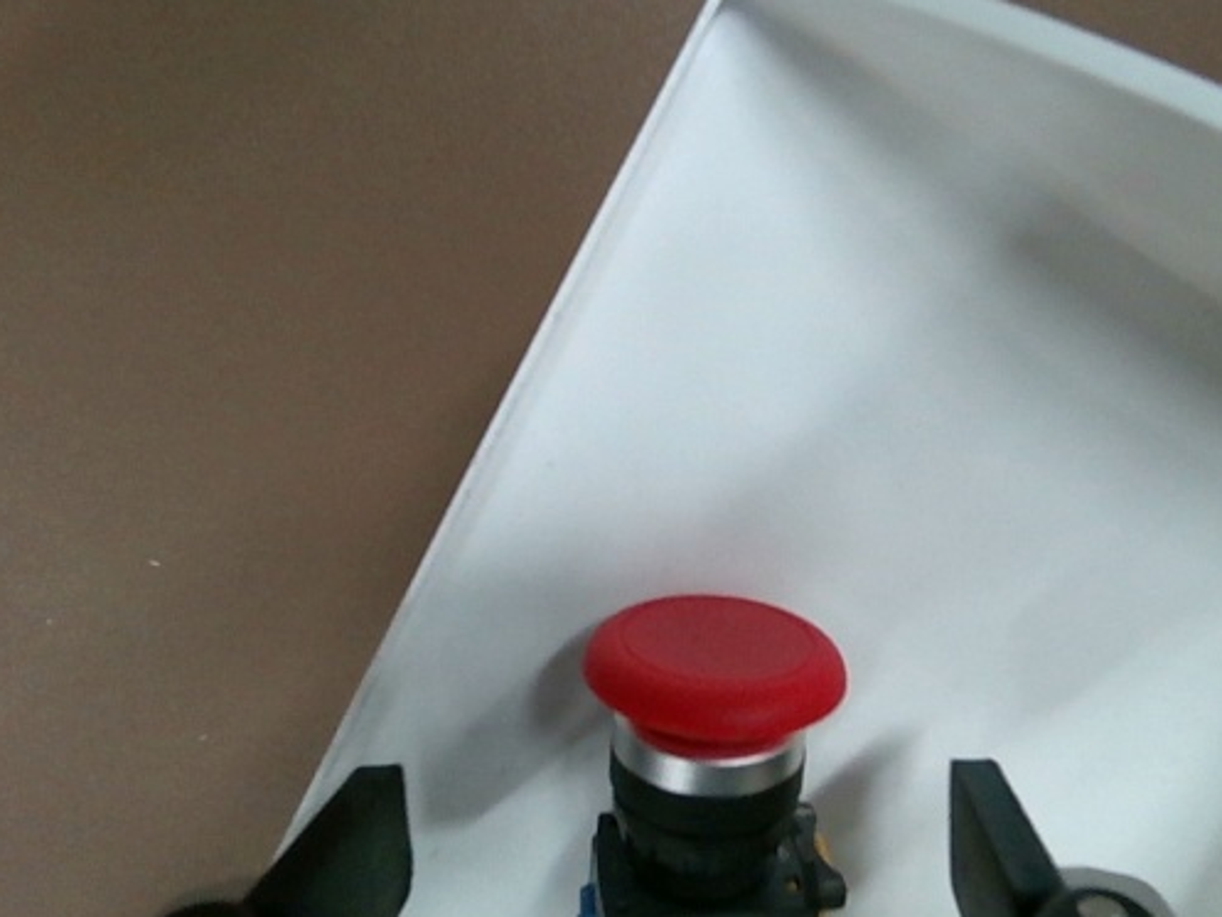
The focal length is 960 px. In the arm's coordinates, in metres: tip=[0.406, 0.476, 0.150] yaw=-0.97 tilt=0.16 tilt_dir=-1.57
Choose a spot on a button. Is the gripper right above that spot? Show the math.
Button: pixel (714, 787)
Where the gripper would land: (678, 780)
Offset right in the image: about 0.004 m
Offset up in the image: about 0.012 m
Image right, in the arm's axes = (cos(yaw), sin(yaw)) = (cos(-0.97), sin(-0.97)) = (0.565, -0.825)
Image up, in the arm's axes = (-sin(yaw), cos(yaw)) = (0.825, 0.565)
Move = offset right * image right + offset up * image up = 0.004 * (0.565, -0.825) + 0.012 * (0.825, 0.565) = (0.012, 0.003) m
New position = tip + move = (0.406, 0.476) + (0.012, 0.003) = (0.418, 0.479) m
Length of the move = sqrt(0.012^2 + 0.003^2) = 0.012 m
Lined up (within 0.02 m)? 0.012 < 0.02, so yes
